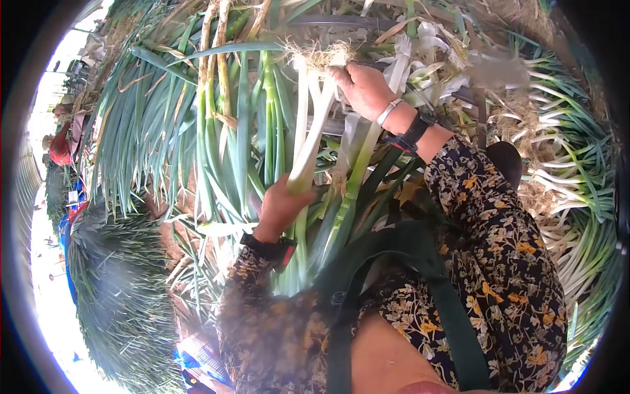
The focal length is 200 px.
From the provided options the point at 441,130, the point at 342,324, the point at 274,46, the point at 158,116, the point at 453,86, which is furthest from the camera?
the point at 158,116

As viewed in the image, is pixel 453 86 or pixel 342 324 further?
pixel 453 86

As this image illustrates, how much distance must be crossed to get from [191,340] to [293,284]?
1209 mm

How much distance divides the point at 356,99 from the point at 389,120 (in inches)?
2.18

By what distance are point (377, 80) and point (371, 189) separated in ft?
0.857

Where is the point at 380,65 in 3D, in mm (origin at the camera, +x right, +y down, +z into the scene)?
(142, -336, 400)

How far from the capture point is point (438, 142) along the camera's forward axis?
23.2cm

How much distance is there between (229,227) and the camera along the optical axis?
59.8 cm

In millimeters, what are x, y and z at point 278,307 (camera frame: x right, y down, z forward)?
(-69, 165, 281)

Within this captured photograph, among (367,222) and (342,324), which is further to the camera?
(367,222)

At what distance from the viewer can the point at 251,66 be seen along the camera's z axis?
1.557 feet

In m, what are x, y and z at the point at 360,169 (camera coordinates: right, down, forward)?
(0.079, -0.067, 0.410)

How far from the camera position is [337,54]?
256 mm

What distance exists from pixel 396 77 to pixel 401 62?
0.166 ft

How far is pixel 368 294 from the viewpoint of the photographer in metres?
0.244

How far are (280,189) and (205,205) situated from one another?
0.347 meters

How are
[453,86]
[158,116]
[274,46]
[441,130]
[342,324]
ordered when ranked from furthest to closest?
[158,116] > [274,46] > [453,86] > [441,130] > [342,324]

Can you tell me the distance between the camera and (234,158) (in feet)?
1.547

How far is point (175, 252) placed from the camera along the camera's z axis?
3.269 feet

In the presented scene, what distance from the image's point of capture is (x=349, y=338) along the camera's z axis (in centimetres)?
17.9

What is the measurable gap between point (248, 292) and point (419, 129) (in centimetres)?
36.5

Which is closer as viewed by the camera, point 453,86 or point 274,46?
point 453,86

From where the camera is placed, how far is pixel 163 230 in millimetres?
1000
